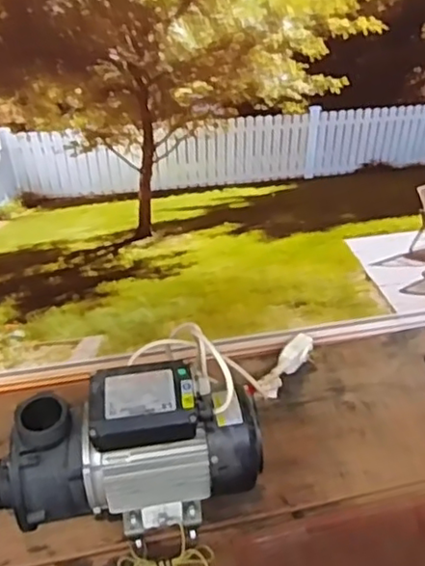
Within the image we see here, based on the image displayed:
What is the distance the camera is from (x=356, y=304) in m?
1.058

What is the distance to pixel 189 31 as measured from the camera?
0.693 metres

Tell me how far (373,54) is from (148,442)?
0.542 metres

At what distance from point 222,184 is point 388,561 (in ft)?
1.809

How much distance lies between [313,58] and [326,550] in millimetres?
644

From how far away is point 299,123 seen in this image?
80.1 centimetres

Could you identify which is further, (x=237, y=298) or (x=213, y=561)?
(x=237, y=298)

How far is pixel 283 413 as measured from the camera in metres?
1.008

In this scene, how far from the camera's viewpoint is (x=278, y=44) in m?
0.722

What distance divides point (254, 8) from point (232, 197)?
0.261m

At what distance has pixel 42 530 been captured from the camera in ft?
2.960

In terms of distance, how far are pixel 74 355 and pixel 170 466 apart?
32.6 cm

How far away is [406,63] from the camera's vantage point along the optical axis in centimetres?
76.4

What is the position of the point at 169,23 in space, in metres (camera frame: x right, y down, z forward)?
(-0.048, -0.292, 0.685)

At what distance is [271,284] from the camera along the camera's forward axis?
3.268 feet

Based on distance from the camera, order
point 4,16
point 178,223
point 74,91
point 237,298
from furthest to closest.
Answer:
point 237,298 → point 178,223 → point 74,91 → point 4,16

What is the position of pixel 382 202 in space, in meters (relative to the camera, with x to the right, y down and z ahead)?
(0.258, -0.123, 0.916)

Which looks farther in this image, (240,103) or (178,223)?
(178,223)

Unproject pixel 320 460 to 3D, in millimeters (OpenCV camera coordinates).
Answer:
(165, 266, 947)

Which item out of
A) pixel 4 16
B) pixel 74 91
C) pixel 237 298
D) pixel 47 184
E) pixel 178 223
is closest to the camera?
pixel 4 16

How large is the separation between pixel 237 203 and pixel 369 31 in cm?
29.0

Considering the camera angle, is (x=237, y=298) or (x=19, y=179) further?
(x=237, y=298)

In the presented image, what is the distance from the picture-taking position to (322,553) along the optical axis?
847 mm
